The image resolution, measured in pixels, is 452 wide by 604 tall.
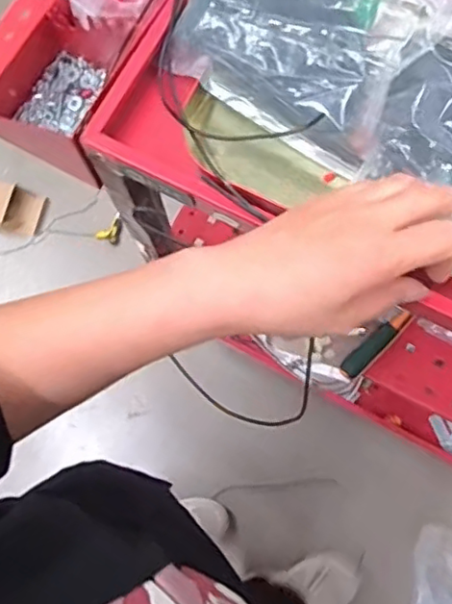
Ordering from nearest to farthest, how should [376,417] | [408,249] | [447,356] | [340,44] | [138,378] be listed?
1. [408,249]
2. [340,44]
3. [447,356]
4. [376,417]
5. [138,378]

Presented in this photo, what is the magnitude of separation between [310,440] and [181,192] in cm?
94.5

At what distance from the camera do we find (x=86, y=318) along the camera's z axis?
13.54 inches

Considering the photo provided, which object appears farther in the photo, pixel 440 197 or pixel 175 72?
pixel 175 72

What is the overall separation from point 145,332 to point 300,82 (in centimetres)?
21.4

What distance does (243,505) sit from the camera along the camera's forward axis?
51.12 inches

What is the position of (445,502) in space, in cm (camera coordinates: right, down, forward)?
(42.6, 38.4, 124.1)

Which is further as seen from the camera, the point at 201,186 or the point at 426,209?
the point at 201,186

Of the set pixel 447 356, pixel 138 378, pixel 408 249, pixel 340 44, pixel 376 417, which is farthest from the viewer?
pixel 138 378

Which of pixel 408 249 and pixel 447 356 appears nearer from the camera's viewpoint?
pixel 408 249

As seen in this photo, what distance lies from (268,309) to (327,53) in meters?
0.20

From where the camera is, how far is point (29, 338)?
34.4cm

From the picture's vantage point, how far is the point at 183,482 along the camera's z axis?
51.73 inches

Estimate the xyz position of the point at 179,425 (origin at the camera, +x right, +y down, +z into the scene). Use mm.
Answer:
(-100, 258, 1334)

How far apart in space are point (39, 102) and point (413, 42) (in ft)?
1.09

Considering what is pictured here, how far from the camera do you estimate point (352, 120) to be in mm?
432

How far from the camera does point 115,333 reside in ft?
1.12

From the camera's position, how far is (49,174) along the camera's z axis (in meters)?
1.42

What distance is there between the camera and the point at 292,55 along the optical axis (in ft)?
1.37

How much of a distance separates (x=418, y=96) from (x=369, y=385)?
882 millimetres

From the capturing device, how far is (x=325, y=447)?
128.3 cm

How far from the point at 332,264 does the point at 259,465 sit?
1029mm

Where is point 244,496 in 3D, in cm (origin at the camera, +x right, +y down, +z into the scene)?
(3.8, 39.2, 129.9)
